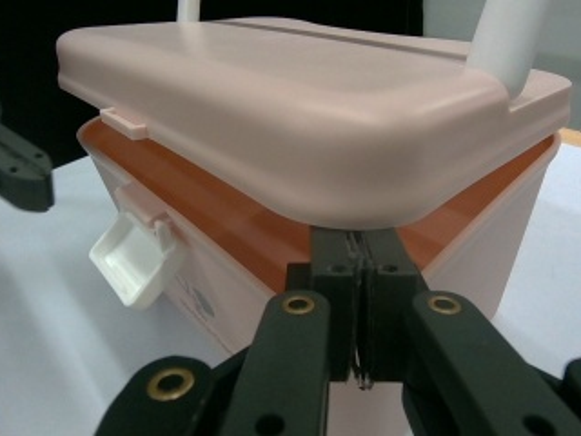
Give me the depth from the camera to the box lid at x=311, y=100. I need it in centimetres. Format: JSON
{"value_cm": 8.5}
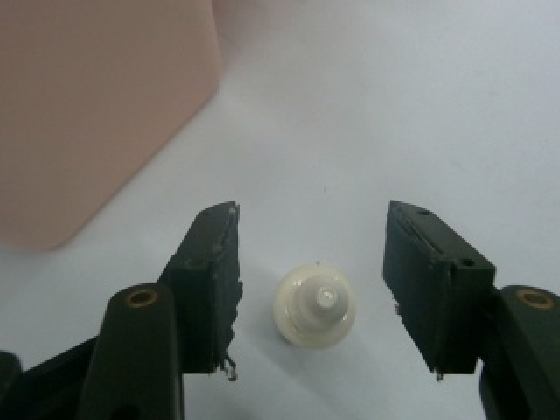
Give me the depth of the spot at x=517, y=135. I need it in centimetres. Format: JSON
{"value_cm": 21.8}
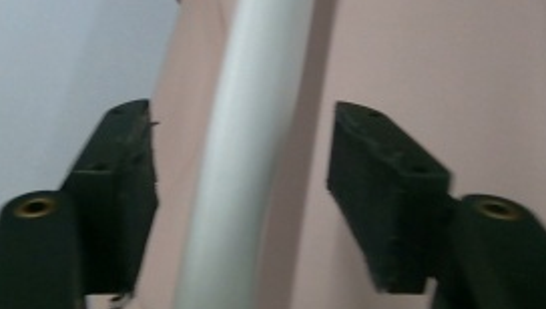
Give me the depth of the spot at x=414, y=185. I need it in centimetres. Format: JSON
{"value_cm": 7.9}
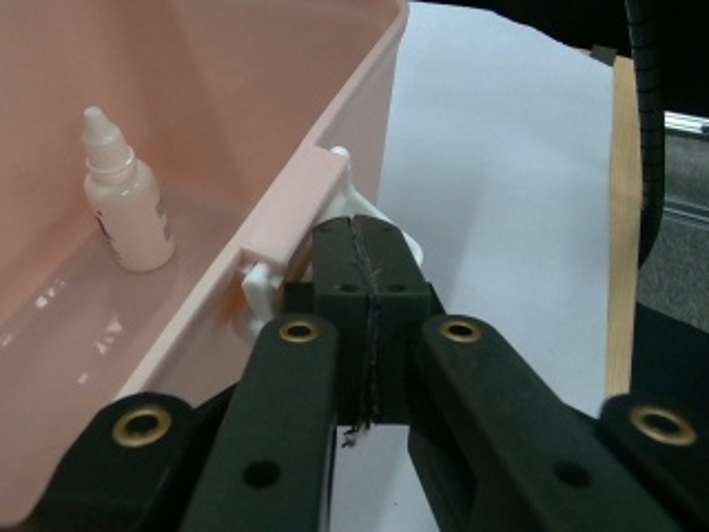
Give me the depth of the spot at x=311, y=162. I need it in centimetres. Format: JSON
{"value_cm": 9.7}
